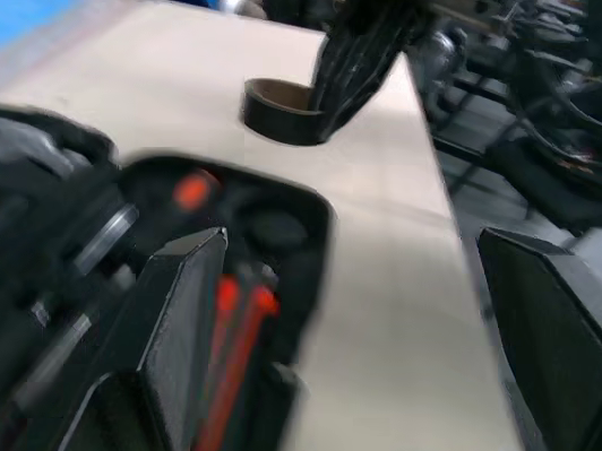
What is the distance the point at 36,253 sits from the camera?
212 millimetres

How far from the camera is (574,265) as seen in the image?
0.074 metres

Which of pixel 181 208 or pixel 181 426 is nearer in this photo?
pixel 181 426

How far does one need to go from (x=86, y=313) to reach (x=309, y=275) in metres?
0.107

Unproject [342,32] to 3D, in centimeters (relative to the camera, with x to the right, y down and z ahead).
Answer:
(2.0, -9.4, 21.3)

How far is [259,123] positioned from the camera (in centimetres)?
22.4

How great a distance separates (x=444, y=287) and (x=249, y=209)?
0.428 feet

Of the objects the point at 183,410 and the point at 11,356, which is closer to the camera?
the point at 183,410

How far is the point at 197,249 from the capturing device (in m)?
0.084

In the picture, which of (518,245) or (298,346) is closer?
(518,245)

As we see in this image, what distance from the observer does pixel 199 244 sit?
0.087 m

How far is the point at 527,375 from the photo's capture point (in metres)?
0.080

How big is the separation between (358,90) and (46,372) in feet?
0.592

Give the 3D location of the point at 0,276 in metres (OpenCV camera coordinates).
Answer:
(-0.131, 0.022, 0.198)

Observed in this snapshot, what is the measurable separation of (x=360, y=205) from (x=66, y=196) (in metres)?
0.193

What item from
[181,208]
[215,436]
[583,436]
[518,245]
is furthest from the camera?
[181,208]

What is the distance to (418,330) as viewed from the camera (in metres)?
0.247

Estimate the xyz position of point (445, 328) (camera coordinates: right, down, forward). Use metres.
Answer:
(0.082, 0.058, 0.251)

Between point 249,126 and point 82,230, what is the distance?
0.101 meters

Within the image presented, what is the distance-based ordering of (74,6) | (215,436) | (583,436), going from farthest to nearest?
(74,6) > (215,436) > (583,436)

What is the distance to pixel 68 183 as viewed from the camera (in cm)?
25.4

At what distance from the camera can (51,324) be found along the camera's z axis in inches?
7.43

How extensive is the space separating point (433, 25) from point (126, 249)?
0.611 ft
